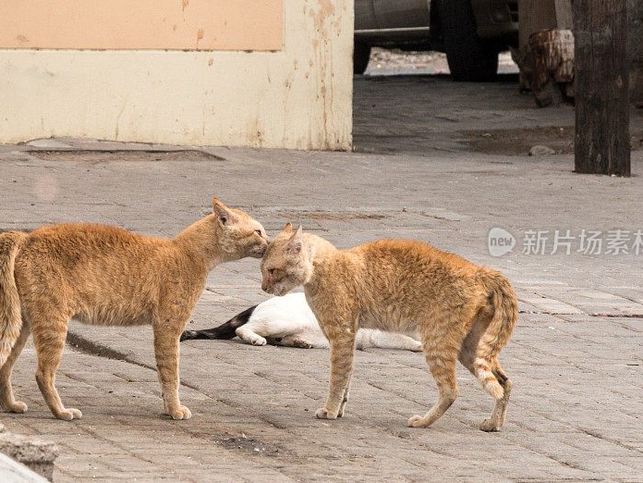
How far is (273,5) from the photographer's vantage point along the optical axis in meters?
30.4

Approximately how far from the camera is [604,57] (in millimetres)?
28544

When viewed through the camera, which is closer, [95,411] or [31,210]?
[95,411]

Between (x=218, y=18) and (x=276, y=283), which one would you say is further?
(x=218, y=18)

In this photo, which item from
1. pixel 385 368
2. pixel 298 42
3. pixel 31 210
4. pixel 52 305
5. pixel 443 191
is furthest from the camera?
pixel 298 42

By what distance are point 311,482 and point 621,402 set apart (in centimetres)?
339

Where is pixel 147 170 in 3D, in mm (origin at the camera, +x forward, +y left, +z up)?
(26924, 2136, 867)

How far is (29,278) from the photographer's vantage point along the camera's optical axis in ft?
33.0

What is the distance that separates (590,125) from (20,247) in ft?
64.8

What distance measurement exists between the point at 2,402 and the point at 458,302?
2.25 metres

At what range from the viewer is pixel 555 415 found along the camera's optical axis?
11.2m

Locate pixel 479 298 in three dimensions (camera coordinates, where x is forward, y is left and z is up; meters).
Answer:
(10.71, -0.77, -0.28)

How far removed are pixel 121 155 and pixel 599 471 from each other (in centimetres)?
1951

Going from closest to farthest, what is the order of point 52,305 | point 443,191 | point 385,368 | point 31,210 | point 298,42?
1. point 52,305
2. point 385,368
3. point 31,210
4. point 443,191
5. point 298,42

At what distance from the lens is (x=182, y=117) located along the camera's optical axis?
3033cm

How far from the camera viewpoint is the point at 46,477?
780 centimetres

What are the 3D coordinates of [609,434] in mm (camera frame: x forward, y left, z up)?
(10577, -1387, -929)

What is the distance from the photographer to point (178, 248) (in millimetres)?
10969

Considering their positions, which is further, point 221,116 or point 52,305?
point 221,116

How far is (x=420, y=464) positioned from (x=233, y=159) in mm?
19805

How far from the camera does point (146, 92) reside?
29.9 metres

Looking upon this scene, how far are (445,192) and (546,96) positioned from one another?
49.7ft

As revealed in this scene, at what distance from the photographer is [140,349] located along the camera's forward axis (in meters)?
13.5
